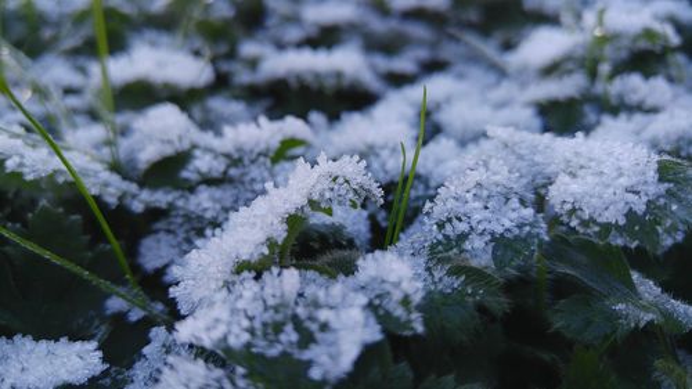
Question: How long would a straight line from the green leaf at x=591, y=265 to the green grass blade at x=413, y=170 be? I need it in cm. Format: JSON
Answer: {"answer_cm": 4.2}

